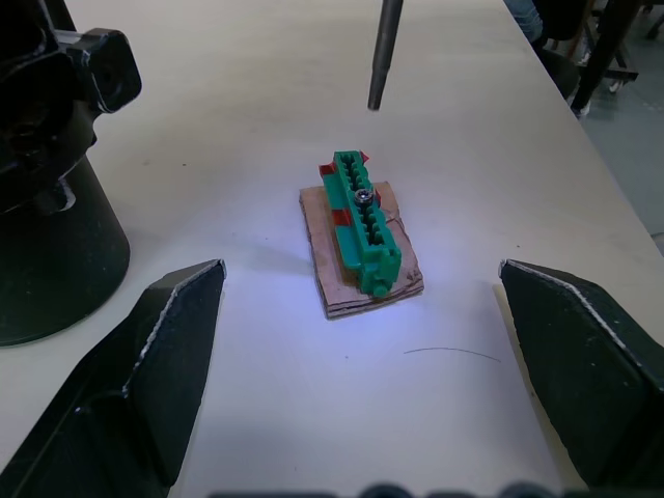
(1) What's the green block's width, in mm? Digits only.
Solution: 14
